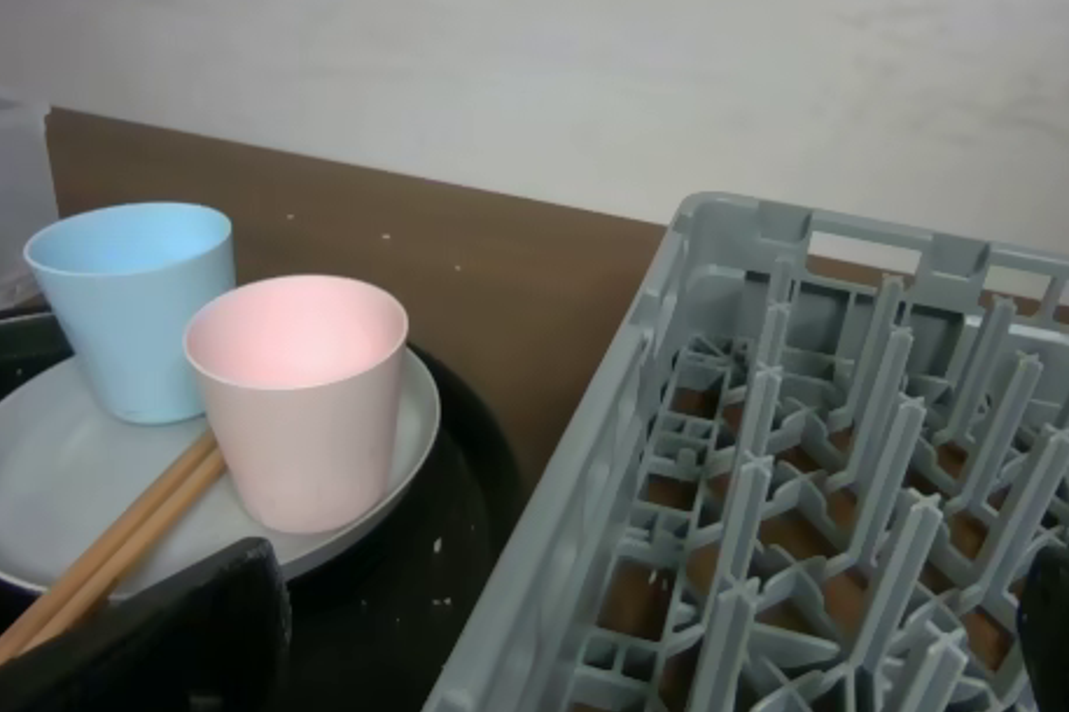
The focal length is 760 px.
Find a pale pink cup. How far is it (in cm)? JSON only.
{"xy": [292, 344], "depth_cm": 31.4}
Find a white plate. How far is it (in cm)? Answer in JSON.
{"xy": [54, 465], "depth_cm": 32.2}
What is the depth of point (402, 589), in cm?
28.8
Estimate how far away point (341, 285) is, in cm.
31.0
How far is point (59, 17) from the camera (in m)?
0.691
